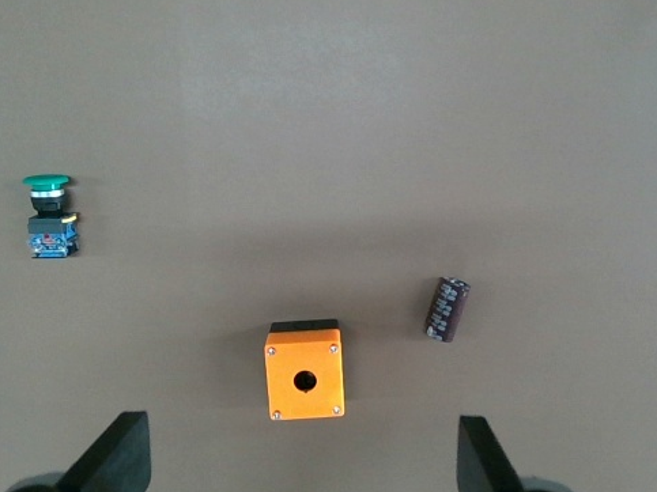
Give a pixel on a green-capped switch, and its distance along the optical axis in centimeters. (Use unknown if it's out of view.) <46, 215>, 50.5 cm
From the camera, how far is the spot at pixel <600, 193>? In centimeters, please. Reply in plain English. Roughly 53.3 cm from the viewpoint.
